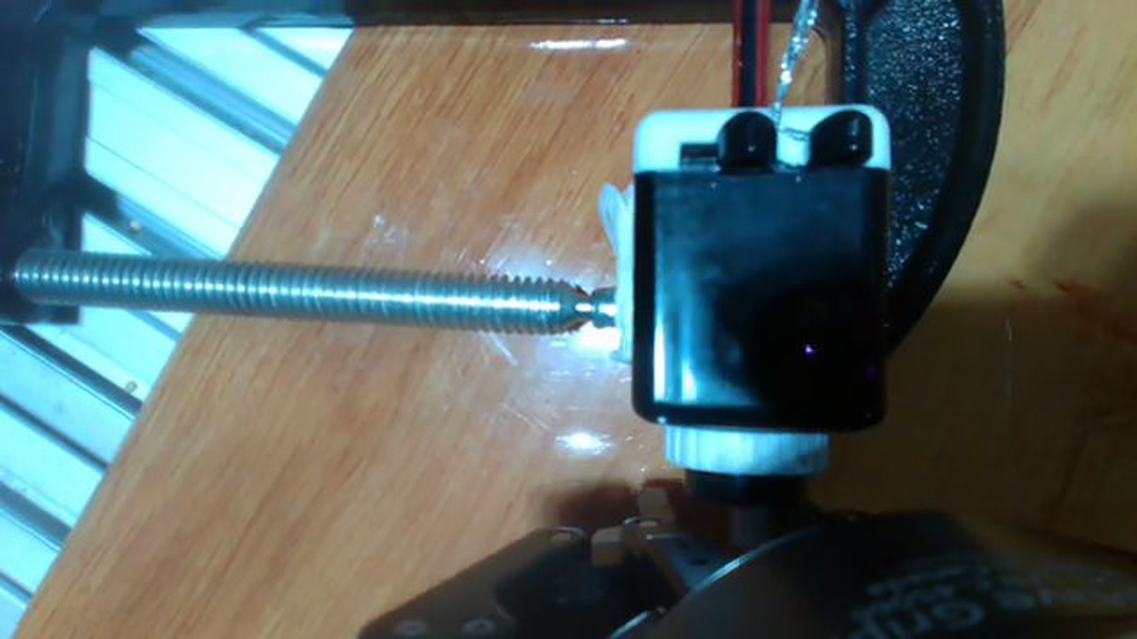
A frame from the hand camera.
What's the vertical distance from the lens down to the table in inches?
8.9
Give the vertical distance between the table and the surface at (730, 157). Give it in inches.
3.5
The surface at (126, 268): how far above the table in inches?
1.1
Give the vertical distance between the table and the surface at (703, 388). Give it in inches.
3.3
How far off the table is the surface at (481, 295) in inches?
1.0
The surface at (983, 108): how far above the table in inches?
0.9
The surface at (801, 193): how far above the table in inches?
3.4
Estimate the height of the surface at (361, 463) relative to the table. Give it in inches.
0.0
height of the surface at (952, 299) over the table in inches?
0.0
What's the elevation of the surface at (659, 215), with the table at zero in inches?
3.4
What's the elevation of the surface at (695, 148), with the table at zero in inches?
3.4
